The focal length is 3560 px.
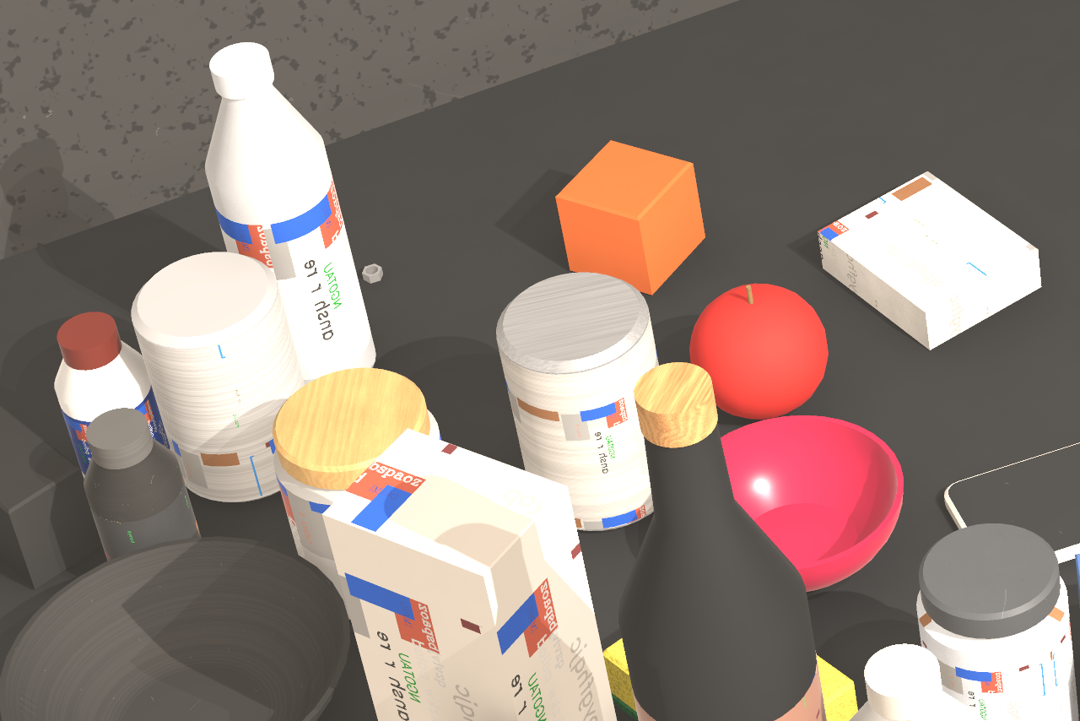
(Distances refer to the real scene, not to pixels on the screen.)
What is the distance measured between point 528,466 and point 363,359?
157mm

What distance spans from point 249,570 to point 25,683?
4.74 inches

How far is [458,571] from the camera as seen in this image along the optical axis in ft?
4.911

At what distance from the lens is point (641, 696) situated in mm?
1429

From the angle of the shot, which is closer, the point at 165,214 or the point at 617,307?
the point at 617,307

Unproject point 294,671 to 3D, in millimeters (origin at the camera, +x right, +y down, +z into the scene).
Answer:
(-116, 148, 1688)

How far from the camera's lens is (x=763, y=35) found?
2.043m

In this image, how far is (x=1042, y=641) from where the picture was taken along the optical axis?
4.979ft

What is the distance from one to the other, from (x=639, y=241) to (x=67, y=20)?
357mm

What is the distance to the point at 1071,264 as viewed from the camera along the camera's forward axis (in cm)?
184.1

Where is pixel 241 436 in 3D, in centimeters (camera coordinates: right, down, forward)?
(-14.8, 3.8, 177.1)

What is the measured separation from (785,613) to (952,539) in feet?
0.544

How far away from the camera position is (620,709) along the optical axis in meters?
1.648

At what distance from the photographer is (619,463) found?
1713 millimetres

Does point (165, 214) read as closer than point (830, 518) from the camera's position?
No

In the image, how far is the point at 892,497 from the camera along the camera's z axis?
169.1 centimetres

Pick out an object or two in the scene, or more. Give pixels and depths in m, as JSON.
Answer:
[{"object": "can", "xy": [581, 391], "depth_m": 1.681}]
